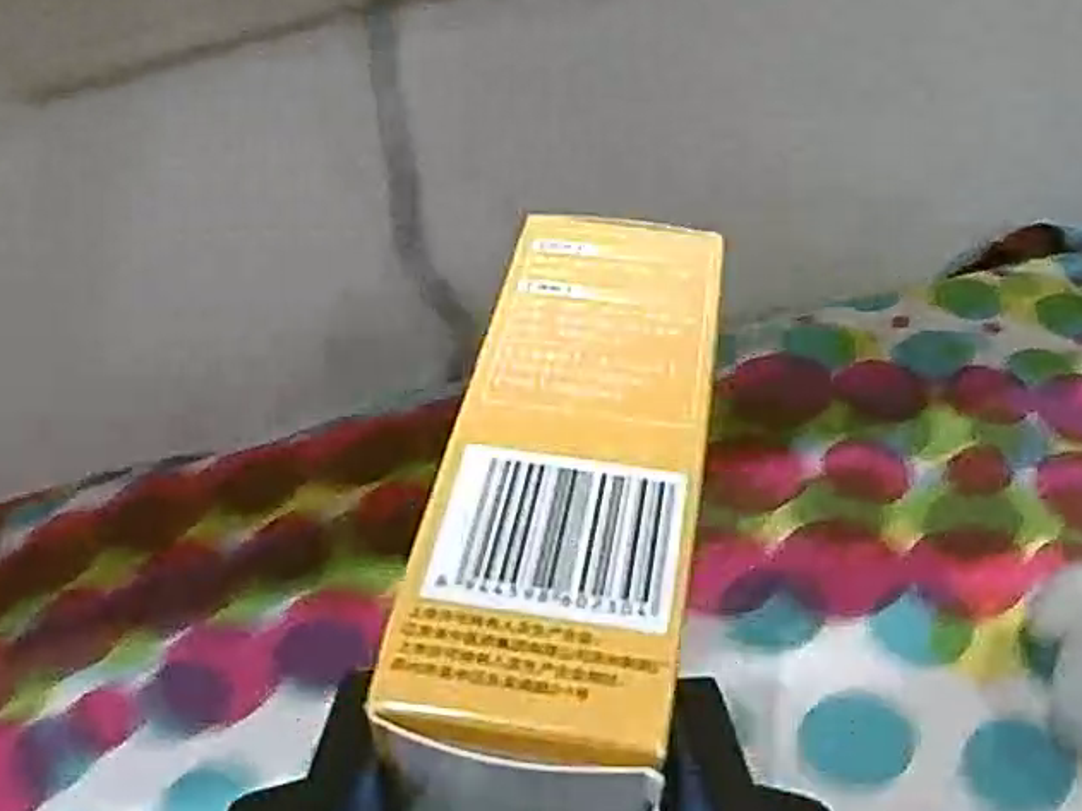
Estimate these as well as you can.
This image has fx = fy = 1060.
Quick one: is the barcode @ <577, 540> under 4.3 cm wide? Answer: Yes
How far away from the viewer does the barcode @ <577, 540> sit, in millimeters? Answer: 113 mm
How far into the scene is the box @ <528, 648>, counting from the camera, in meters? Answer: 0.10 m
